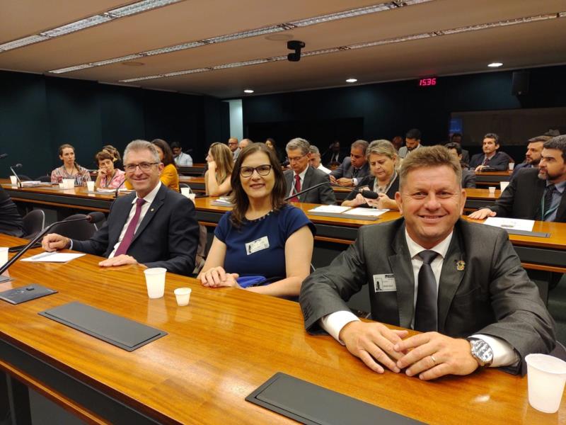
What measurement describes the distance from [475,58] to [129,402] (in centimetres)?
834

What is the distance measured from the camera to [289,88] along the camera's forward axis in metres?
11.5

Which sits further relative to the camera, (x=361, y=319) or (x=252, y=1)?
(x=252, y=1)

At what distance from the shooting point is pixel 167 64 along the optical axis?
7.93 metres

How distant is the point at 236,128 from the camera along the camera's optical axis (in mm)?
14312

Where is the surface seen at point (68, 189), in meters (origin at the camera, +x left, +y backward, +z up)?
(2.82, -5.43, 0.30)

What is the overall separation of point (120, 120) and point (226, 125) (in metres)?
3.81

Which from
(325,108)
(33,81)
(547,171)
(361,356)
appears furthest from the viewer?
(325,108)

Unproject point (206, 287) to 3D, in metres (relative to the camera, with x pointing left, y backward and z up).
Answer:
(0.31, -1.65, -0.30)

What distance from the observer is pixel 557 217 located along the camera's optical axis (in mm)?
3129

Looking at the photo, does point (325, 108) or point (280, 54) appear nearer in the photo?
point (280, 54)

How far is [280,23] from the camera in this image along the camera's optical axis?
17.0ft

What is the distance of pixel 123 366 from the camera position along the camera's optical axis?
1.05 metres

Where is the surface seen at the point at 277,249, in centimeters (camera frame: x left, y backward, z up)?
(2, -195, -17)

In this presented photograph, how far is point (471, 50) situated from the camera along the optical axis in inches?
273

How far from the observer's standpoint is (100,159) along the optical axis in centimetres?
525

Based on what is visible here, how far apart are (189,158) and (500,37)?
24.9ft

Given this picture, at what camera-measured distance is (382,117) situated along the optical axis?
10453 millimetres

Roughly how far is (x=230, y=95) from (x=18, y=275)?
11590 mm

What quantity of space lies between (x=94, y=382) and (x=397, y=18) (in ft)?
17.3

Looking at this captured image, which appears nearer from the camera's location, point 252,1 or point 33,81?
point 252,1

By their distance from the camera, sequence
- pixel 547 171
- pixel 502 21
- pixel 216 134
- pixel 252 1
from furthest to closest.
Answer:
pixel 216 134, pixel 502 21, pixel 252 1, pixel 547 171

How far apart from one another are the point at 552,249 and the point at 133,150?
2.43 metres
